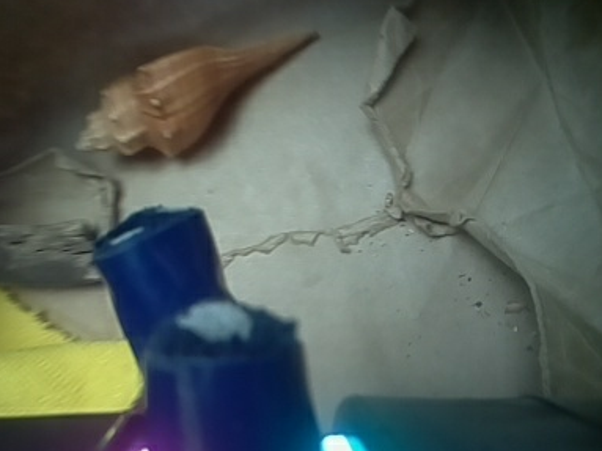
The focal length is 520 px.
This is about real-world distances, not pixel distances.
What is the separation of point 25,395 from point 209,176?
0.097m

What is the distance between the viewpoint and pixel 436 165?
6.72 inches

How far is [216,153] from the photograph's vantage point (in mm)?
181

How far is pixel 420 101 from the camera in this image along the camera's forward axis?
17.1 cm

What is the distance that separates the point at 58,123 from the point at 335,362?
0.428 ft

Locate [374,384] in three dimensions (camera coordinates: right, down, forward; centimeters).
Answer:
(2.4, 5.0, 16.6)

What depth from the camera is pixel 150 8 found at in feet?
0.556

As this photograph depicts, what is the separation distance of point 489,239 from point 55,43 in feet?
0.507

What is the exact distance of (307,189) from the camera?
176 millimetres

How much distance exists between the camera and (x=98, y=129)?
162mm

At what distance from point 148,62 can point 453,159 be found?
0.107 metres

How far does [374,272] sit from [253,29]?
0.091 m

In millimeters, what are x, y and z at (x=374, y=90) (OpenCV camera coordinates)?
(22, -41, 164)

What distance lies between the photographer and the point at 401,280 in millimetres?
170

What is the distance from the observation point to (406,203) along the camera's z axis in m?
0.172

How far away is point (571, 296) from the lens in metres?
0.162

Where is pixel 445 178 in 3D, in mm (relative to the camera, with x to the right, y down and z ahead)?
(45, -15, 170)

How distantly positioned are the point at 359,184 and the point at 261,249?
3.8 centimetres
